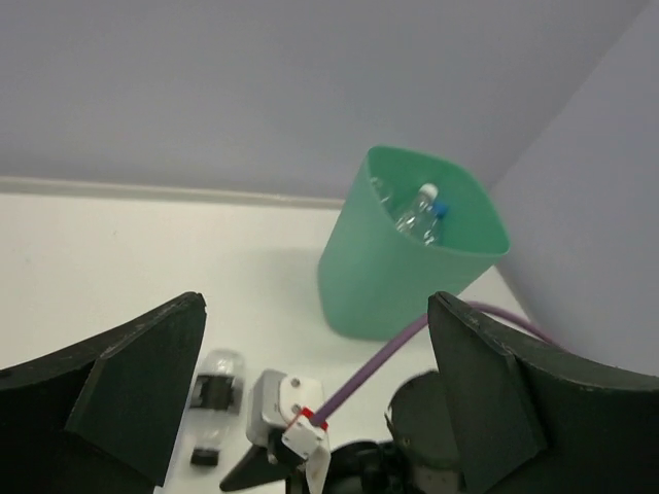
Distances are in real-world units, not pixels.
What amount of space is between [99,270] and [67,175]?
21.2 centimetres

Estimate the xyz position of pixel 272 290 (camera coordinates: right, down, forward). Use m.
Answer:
(-0.101, 0.064, 0.679)

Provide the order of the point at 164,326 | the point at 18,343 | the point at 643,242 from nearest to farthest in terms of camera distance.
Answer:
the point at 164,326
the point at 18,343
the point at 643,242

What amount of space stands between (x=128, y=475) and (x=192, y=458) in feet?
1.38

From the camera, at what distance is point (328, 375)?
2.019ft

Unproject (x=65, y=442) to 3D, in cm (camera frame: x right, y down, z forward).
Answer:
(-4.9, 3.5, 7.3)

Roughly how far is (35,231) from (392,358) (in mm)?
589

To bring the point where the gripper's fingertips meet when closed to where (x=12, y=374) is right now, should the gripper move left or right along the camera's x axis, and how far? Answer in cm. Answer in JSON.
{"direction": "left", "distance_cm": 5.4}

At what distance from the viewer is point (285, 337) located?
631 mm

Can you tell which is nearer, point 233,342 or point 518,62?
point 233,342

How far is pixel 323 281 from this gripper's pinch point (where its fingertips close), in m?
0.54

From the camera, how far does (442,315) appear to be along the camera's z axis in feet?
0.43

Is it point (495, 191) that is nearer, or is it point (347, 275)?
point (347, 275)

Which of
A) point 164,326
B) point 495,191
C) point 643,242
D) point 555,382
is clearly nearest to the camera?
point 555,382

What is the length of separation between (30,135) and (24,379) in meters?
0.71

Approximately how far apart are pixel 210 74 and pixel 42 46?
0.701 ft

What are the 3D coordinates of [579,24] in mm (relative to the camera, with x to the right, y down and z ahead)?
(452, -419, 729)

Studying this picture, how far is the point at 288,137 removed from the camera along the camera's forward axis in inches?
29.50

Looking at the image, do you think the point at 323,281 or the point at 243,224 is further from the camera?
the point at 243,224

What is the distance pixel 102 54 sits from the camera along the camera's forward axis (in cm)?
55.0

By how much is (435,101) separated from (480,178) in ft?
1.01

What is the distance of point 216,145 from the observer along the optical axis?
0.72 m

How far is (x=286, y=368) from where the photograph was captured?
0.60 metres

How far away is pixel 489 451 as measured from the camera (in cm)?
9.3

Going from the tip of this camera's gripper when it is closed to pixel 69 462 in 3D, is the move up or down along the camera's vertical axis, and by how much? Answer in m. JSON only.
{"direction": "down", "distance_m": 0.023}

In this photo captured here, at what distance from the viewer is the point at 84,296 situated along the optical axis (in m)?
0.56

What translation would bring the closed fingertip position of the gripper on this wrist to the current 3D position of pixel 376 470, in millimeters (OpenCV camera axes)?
(37, 137, 131)
